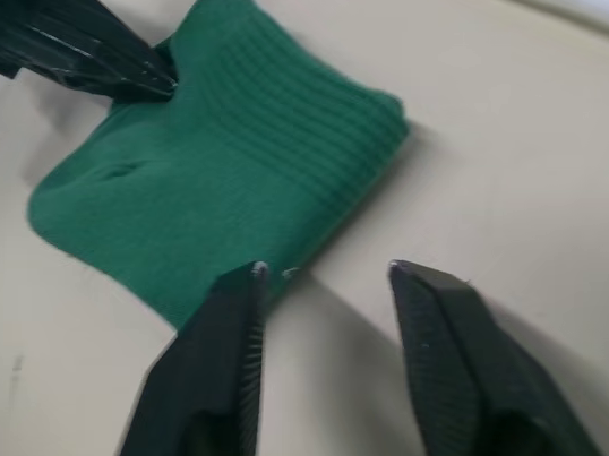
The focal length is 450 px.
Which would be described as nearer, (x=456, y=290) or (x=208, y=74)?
(x=456, y=290)

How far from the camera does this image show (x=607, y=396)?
86mm

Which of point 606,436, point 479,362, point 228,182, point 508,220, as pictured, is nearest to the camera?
point 479,362

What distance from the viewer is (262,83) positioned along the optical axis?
13.4cm

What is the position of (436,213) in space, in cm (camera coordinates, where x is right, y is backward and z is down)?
(3.4, -11.4, -0.4)

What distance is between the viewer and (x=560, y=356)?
91 mm

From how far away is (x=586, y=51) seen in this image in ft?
0.371

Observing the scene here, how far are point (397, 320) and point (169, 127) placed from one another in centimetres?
10.2

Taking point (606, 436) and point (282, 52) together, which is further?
point (282, 52)

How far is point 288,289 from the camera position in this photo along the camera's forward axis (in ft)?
0.403

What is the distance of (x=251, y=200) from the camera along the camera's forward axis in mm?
123

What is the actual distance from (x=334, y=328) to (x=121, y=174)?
86mm

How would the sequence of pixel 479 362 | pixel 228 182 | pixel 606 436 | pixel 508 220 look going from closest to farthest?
pixel 479 362
pixel 606 436
pixel 508 220
pixel 228 182

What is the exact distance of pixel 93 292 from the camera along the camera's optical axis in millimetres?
156

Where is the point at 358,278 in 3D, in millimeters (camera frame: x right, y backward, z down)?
(14, -116, 13)

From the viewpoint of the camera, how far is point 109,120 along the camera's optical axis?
0.168 metres

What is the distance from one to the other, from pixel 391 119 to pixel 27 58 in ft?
0.427

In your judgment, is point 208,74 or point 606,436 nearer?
point 606,436

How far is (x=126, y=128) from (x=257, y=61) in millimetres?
58

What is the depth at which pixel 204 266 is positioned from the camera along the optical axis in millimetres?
121

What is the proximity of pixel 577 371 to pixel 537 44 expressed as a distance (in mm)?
84

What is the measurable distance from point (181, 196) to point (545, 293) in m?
0.099

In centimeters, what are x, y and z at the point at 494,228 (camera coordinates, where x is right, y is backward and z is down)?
(4.5, -10.6, 0.0)
